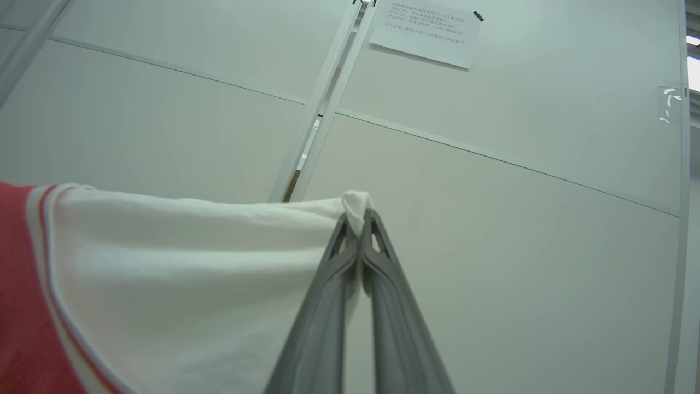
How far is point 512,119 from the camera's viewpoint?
761 mm

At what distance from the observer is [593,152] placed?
741 millimetres

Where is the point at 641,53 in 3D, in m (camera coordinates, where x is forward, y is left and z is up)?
(0.799, -0.907, 0.460)

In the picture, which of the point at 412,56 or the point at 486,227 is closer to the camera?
the point at 486,227

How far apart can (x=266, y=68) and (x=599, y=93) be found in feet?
3.282

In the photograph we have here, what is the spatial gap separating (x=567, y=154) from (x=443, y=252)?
1.505ft

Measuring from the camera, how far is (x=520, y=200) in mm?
702

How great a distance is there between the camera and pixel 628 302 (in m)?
0.642

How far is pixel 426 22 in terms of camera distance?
2.459 feet

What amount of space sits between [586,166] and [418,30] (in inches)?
23.73

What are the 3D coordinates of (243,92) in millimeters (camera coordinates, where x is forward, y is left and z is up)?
(771, 315, 306)

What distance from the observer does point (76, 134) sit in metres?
0.732

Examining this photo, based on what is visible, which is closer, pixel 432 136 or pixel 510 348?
pixel 510 348

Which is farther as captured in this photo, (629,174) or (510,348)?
(629,174)

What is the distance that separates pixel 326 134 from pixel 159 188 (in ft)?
1.522

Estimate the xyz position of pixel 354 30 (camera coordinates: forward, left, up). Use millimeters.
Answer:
(835, -4, 526)

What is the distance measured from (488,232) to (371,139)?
15.16 inches

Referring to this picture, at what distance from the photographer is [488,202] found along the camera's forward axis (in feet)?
2.293

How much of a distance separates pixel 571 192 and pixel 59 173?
1396 millimetres

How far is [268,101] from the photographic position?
76.5cm

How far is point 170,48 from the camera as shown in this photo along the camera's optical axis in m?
0.805
